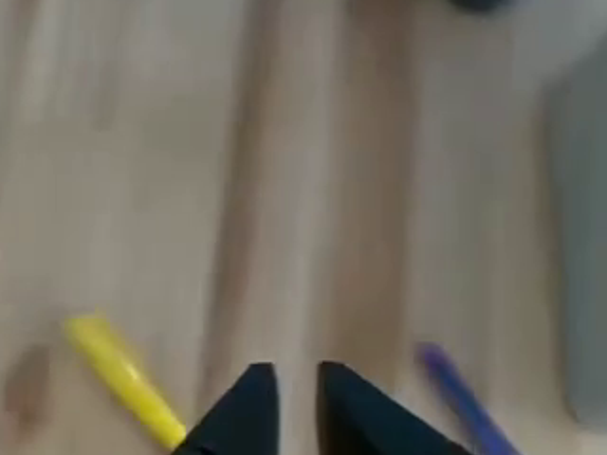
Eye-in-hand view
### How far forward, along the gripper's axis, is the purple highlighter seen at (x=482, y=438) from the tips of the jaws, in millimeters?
125 millimeters

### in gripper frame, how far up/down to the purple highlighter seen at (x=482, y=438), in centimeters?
9.9 centimeters down

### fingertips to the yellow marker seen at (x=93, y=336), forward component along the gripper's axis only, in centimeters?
11.9 centimeters

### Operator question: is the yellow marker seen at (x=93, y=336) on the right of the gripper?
Nope

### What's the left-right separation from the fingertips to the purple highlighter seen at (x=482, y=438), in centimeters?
9.1 centimeters right

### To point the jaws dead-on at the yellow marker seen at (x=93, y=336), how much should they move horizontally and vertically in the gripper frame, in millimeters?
68 millimeters left, 48 millimeters down

